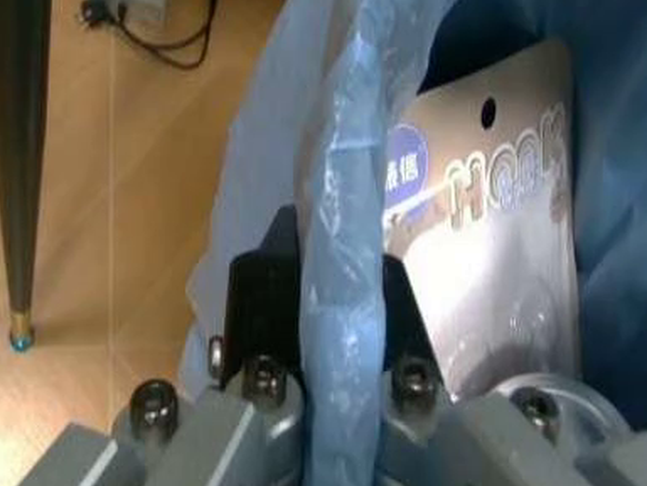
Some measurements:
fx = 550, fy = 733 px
Q1. For this image, determine the depth of the black table leg at pixel (17,86).
A1. approx. 39.4 centimeters

Q2. Report the depth value at the spot at pixel (268,7).
A2. approx. 105.8 centimeters

Q3. hey which is further back, the spot at pixel (118,257) or the spot at pixel (639,19)
A3. the spot at pixel (118,257)

Q4. In the actual world, the black table leg at pixel (17,86) is how far from the spot at pixel (465,226)?
A4. approx. 35.9 centimeters

